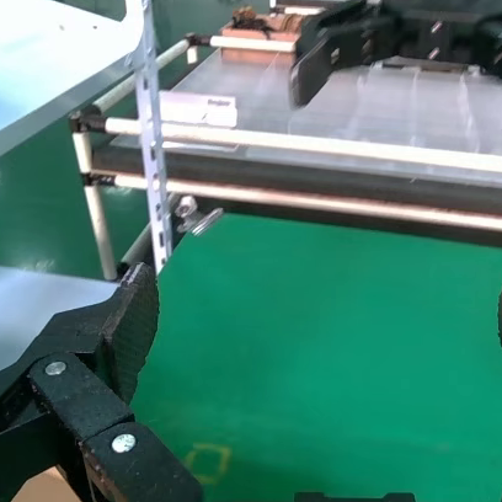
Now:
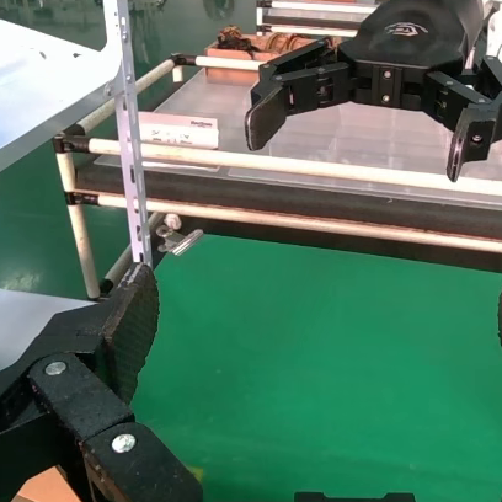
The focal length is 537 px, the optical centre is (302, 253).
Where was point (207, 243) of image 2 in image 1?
[226, 222]
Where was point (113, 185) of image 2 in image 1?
[131, 165]
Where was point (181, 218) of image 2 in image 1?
[197, 200]
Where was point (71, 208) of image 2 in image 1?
[88, 189]
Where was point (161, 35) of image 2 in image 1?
[172, 19]
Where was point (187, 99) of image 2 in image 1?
[203, 78]
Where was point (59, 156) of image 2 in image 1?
[76, 136]
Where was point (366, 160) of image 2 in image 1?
[385, 140]
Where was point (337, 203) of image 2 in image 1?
[358, 183]
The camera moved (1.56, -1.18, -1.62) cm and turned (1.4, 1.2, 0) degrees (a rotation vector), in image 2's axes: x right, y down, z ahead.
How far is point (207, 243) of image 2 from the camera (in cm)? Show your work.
Same point in image 1: (226, 222)
Lens distortion: small
Corrected for the turn = (226, 222) rotated by (-1.4, -1.2, 0) degrees = (215, 235)
Parallax in x = 215 - 207 = 8 px, too small to triangulate
Depth by eye ~ 86.4 cm
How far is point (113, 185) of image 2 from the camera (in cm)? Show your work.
Same point in image 1: (131, 165)
Lens distortion: small
Corrected for the turn = (131, 165) rotated by (-1.4, -1.2, 0) degrees = (119, 178)
Parallax in y = 178 - 185 = -7 px, too small to triangulate
Depth by eye ~ 108.8 cm
